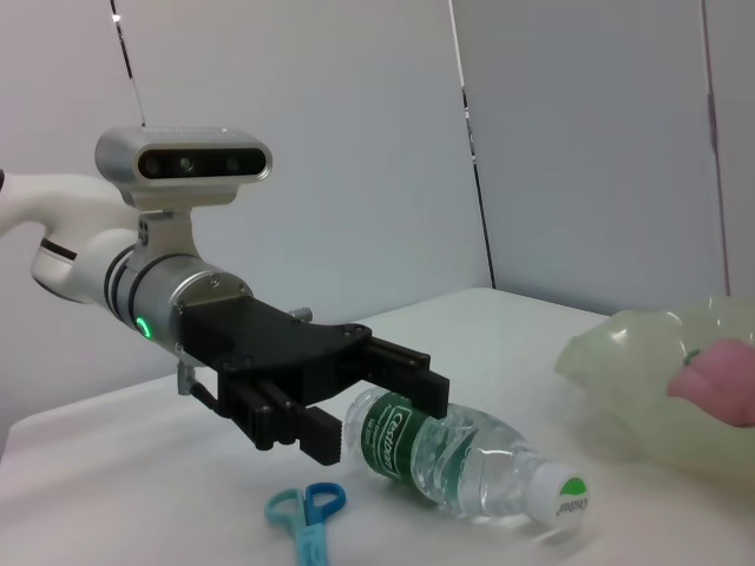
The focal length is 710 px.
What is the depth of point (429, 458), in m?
0.42
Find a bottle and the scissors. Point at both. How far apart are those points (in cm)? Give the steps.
Bottle: at (461, 454), depth ≈ 41.1 cm
Scissors: at (308, 513), depth ≈ 45.8 cm
Offset across the image ≈ 10.5 cm
Depth offset = 45.8 − 41.1 = 4.7 cm
Distance = √(offset across the image² + depth offset²) = √(10.5² + 4.7²) = 11.5 cm
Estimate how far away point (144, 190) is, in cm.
36.8
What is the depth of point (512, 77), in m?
0.84
